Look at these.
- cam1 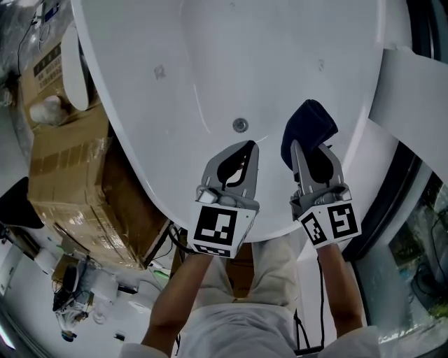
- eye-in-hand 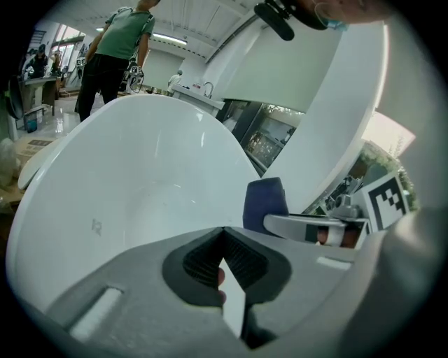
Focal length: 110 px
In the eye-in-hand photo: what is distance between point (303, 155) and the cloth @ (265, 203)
31.1 cm
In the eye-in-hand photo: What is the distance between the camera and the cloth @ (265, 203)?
15.6 cm
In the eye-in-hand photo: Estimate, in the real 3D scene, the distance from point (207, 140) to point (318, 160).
62.0 cm
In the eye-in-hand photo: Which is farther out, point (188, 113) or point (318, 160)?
point (188, 113)
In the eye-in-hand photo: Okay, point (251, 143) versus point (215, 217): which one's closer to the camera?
point (215, 217)
